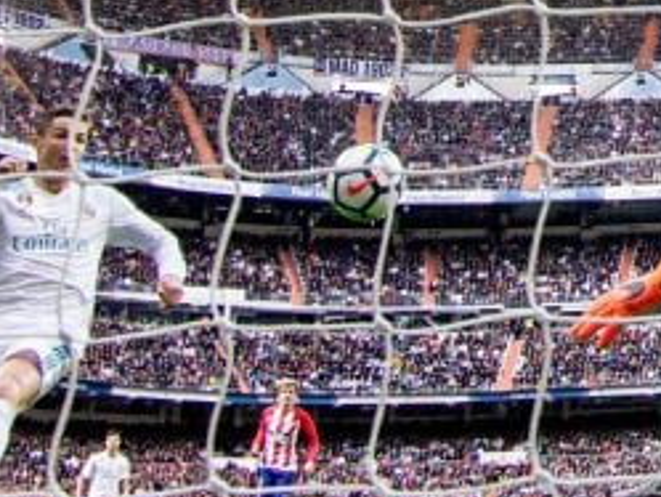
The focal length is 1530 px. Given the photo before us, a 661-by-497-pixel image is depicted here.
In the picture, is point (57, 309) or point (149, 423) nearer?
point (57, 309)

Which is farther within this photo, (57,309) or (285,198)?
(285,198)

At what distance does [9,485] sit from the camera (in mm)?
21146

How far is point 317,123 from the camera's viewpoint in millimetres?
29460

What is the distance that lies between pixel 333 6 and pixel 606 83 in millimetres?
6510

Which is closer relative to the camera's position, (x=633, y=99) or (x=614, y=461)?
(x=614, y=461)

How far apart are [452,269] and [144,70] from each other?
285 inches

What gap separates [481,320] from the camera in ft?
12.1

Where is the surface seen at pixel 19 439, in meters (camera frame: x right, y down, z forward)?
(-4.57, 2.81, 23.53)

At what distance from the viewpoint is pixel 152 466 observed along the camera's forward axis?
82.4 ft

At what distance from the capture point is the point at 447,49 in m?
31.2

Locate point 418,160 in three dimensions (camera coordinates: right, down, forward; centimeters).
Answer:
(164, -164, 2869)

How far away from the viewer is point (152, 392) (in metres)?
24.8

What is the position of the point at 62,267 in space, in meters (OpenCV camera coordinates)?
(-0.87, 0.06, 5.14)

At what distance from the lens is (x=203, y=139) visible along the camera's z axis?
2896cm

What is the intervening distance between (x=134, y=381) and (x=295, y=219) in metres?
5.22

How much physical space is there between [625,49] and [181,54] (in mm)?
8927

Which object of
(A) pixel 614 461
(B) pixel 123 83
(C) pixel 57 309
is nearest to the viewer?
(C) pixel 57 309

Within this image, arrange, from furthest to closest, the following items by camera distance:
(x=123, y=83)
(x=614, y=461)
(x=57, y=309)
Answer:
(x=123, y=83)
(x=614, y=461)
(x=57, y=309)

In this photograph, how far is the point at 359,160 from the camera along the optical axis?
6.11m

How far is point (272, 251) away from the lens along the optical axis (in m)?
28.3

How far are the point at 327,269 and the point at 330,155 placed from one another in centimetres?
227

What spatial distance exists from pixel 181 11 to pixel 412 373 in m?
9.41
